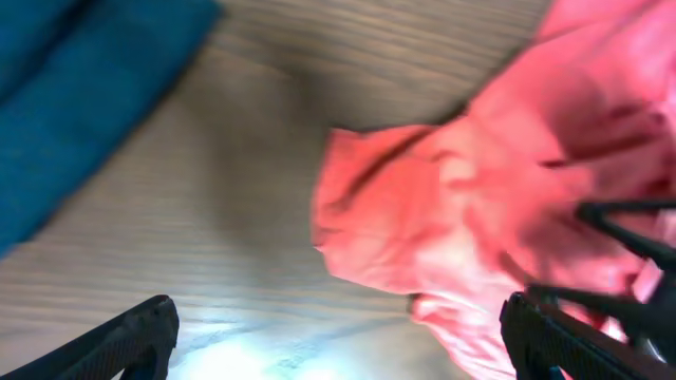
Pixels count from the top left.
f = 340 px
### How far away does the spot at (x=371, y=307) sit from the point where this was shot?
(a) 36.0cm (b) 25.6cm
b

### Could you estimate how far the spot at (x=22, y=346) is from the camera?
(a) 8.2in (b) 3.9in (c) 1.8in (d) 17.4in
a

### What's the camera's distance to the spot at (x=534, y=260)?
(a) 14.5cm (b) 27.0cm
b

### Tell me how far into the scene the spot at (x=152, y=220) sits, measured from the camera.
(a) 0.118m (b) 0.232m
b

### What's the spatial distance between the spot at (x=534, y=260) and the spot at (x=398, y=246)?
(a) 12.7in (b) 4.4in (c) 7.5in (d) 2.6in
b

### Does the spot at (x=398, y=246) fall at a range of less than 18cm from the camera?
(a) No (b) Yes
a

